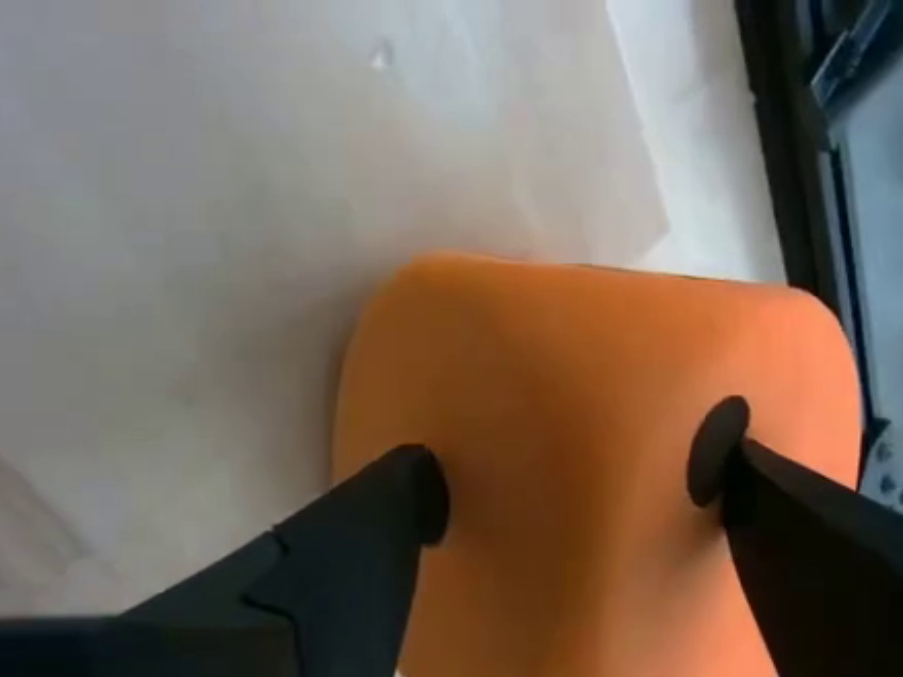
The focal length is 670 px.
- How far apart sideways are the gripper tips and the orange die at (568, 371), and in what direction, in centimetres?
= 0.5 to the left
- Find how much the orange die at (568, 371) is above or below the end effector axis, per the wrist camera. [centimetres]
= 2.3 up
